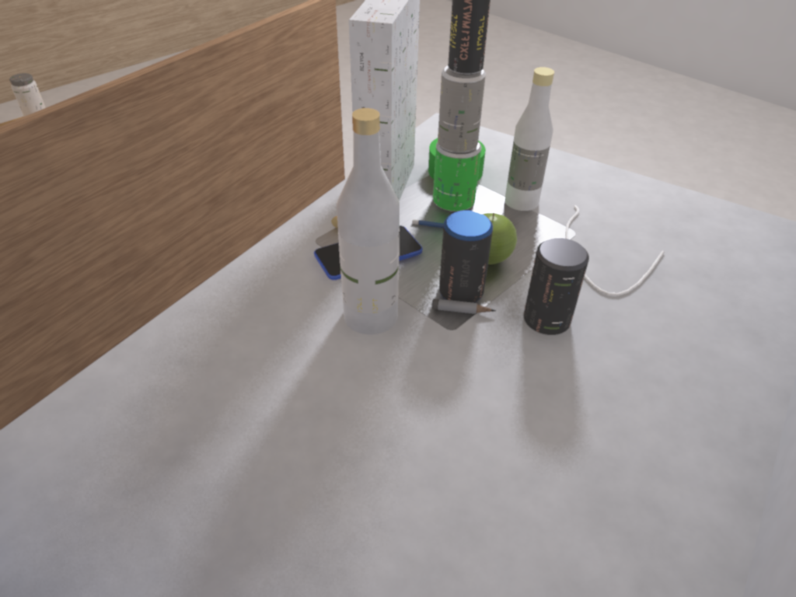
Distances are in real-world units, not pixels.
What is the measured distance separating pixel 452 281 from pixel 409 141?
0.340 m

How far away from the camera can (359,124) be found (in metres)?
0.660

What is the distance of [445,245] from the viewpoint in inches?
32.86

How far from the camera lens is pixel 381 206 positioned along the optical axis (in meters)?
0.714

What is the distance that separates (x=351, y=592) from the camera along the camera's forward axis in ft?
1.934

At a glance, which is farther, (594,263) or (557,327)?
(594,263)

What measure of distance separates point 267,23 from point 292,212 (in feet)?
1.445

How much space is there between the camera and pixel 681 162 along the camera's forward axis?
2.578 m

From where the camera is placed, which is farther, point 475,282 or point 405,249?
point 405,249

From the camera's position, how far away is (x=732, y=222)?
1046 millimetres

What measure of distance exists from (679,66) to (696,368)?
2960mm

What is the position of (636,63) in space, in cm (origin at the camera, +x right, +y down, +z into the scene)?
(128.9, -127.2, 334.8)

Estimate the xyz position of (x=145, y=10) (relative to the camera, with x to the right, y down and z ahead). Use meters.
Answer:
(-1.288, -1.471, 3.159)

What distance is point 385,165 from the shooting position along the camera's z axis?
96.5cm

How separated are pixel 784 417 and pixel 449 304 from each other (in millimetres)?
434

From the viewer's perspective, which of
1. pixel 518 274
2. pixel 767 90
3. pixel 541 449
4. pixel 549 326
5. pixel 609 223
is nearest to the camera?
pixel 541 449

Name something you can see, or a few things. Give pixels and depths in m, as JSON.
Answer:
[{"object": "bottle", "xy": [368, 234], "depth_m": 0.728}, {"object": "can", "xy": [460, 111], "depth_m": 0.934}]

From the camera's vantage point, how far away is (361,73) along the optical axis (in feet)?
2.867
